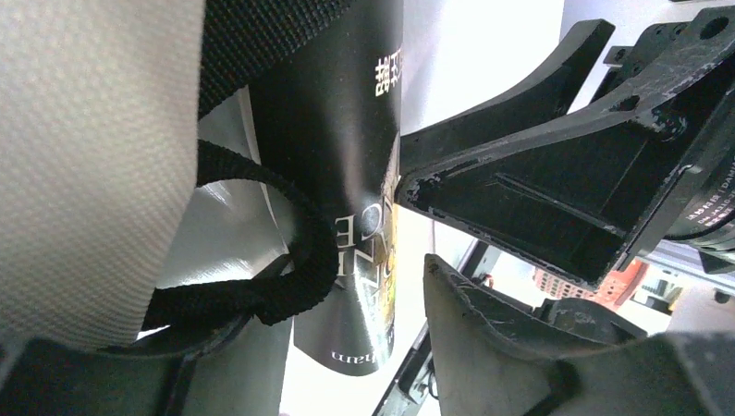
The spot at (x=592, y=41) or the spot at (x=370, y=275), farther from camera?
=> the spot at (x=592, y=41)
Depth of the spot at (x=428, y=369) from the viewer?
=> around 14.8 inches
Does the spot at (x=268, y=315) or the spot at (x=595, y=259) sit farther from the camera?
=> the spot at (x=595, y=259)
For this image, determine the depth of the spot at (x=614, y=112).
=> around 5.3 inches
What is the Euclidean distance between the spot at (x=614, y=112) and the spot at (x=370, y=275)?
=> around 3.9 inches
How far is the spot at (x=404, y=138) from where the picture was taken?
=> around 7.4 inches
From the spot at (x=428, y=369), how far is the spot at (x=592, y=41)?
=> around 11.9 inches
